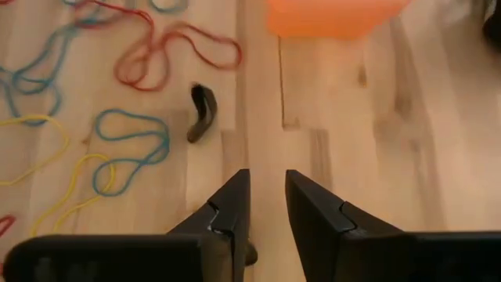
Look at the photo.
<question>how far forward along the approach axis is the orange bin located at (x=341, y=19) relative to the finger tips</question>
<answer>roughly 152 mm</answer>
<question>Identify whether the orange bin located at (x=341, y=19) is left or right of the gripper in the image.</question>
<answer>right</answer>
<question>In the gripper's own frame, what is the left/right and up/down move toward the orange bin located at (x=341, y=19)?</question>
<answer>71 mm right, 76 mm up</answer>
